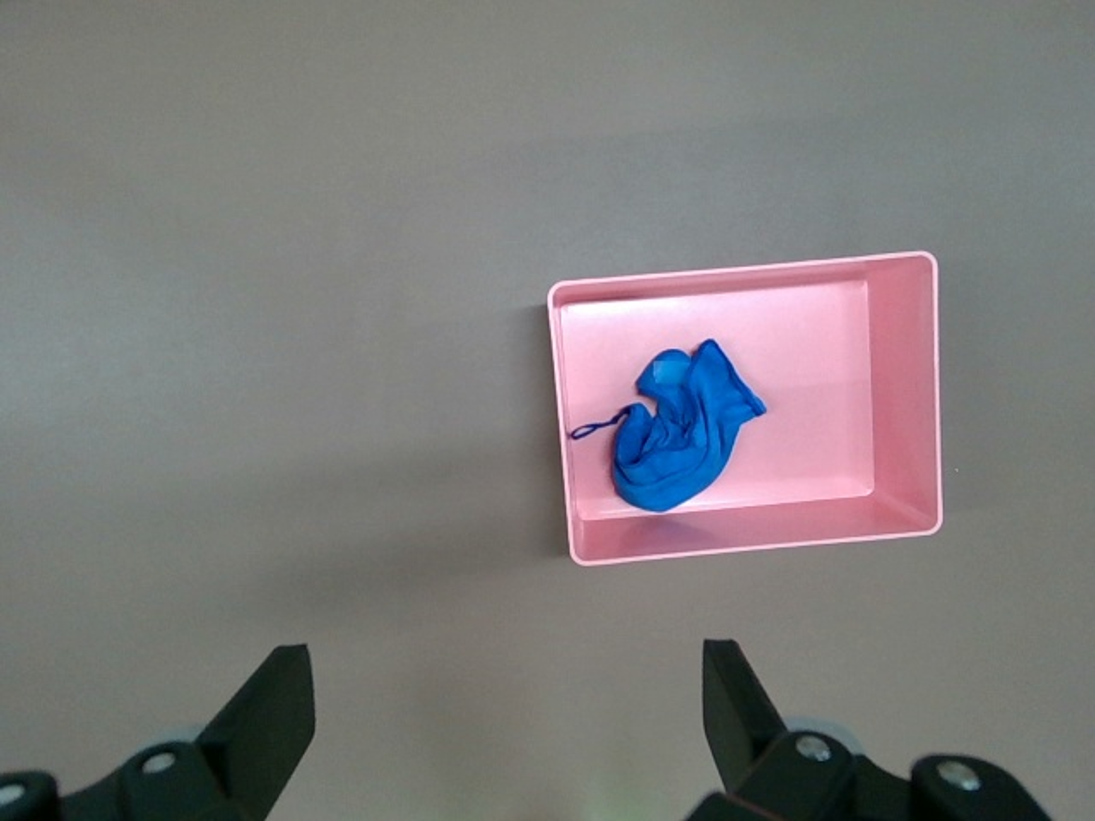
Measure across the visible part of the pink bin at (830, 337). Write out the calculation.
Physical size ≈ 33.1 cm
Edges: (560, 424), (939, 392)
Size in the image = √((939 - 560)² + (424 - 392)²) = 380 px
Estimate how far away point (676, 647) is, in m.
0.68
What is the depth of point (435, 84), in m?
0.61
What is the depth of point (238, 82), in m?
0.61
